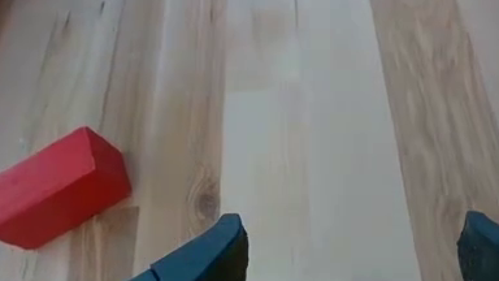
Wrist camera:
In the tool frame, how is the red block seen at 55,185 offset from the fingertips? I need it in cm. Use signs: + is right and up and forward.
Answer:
-13.1, -2.1, 8.3
